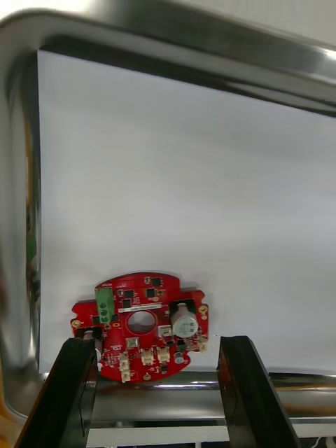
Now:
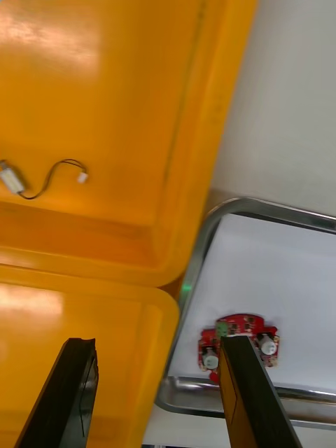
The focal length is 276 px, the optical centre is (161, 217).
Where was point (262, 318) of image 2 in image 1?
[176, 278]
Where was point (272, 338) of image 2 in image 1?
[195, 310]
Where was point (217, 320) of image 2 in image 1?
[97, 287]
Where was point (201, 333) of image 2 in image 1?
[74, 309]
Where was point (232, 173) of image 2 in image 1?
out of view
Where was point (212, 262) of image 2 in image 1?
[56, 179]
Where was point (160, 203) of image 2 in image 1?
out of view
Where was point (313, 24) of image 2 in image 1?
out of view
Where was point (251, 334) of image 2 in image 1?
[160, 304]
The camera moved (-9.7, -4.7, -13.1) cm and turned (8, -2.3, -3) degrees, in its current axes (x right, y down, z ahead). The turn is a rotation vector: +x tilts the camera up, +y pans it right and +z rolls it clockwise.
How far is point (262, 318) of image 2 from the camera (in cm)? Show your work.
Match in image 1: (176, 278)
Lens distortion: small
Corrected for the turn = (176, 278) rotated by (-8, 2.3, 3) degrees = (184, 321)
Shift in x = 184 - 262 = -78 px
Pixels from centre = 184 - 161 = 23 px
Depth = (focal length * move right - pixels from centre * move ahead) / shift = (276 * (-9.7) - 23 * (-13.1)) / (-78) = (-2677.2 - (-301.3)) / (-78) = -2375.9 / (-78) = 30.5 cm
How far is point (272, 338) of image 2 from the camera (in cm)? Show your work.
Match in image 1: (195, 310)
Lens distortion: small
Corrected for the turn = (195, 310) rotated by (-8, 2.3, 3) degrees = (202, 358)
Shift in x = 202 - 272 = -70 px
Pixels from centre = 202 - 161 = 41 px
Depth = (focal length * move right - pixels from centre * move ahead) / shift = (276 * (-9.7) - 41 * (-13.1)) / (-70) = (-2677.2 - (-537.1)) / (-70) = -2140.1 / (-70) = 30.6 cm
